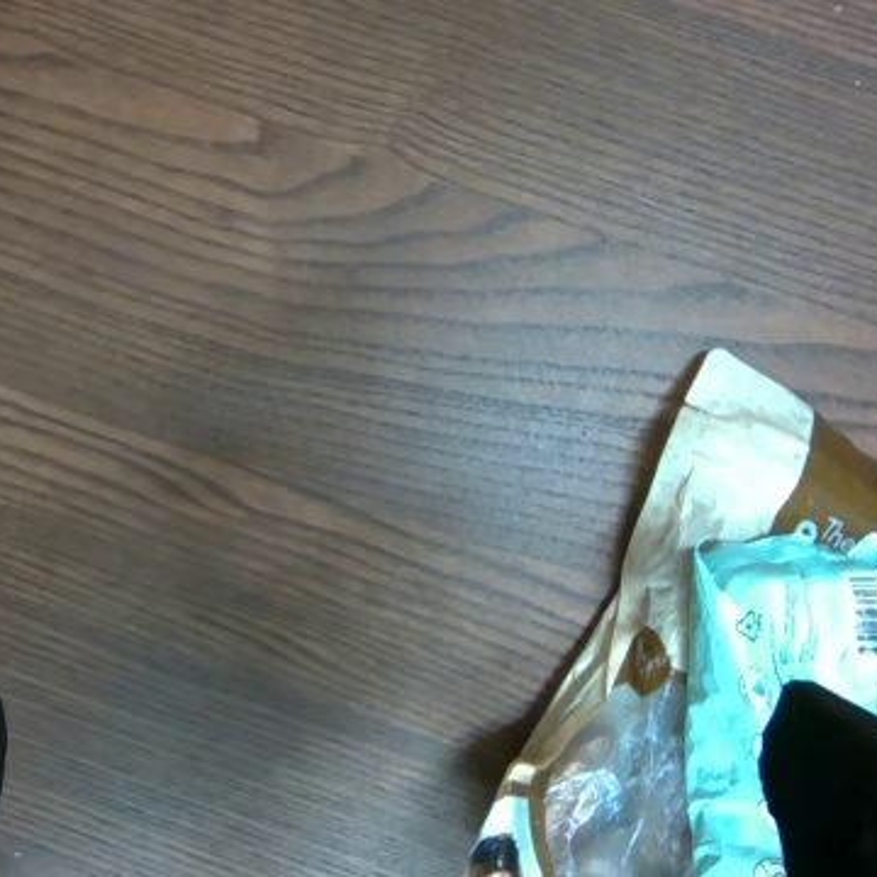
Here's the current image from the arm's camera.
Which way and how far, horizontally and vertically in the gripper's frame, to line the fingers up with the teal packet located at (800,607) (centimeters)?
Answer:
13.1 centimeters right, 7.8 centimeters down
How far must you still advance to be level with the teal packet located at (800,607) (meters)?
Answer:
0.121 meters
